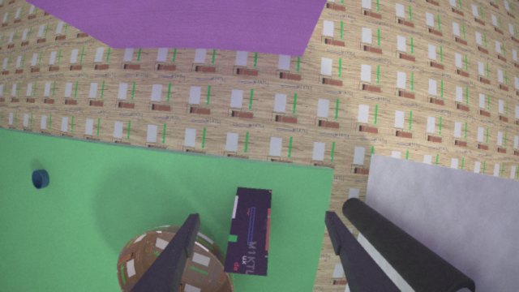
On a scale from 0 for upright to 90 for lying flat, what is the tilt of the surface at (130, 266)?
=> About 13°
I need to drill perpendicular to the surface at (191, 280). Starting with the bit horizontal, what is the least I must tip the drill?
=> About 90°
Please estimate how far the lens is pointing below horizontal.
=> About 87°
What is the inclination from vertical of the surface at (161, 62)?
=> About 90°
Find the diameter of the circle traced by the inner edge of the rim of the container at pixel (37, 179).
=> About 3 cm
